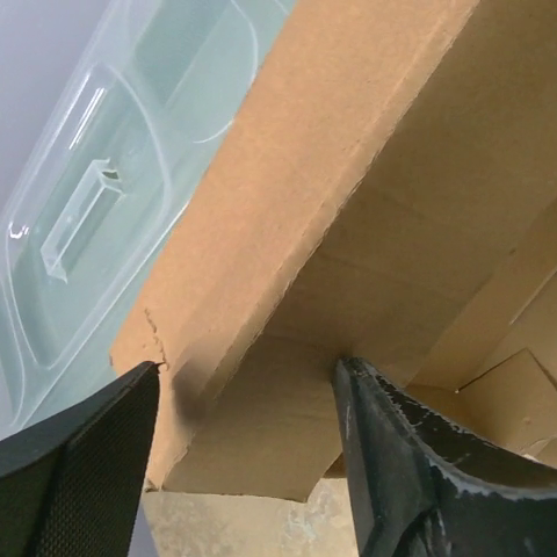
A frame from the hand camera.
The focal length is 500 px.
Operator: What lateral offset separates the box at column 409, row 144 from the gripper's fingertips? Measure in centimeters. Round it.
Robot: right 4 centimeters
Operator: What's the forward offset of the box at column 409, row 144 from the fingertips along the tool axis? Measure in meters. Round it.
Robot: 0.02 meters
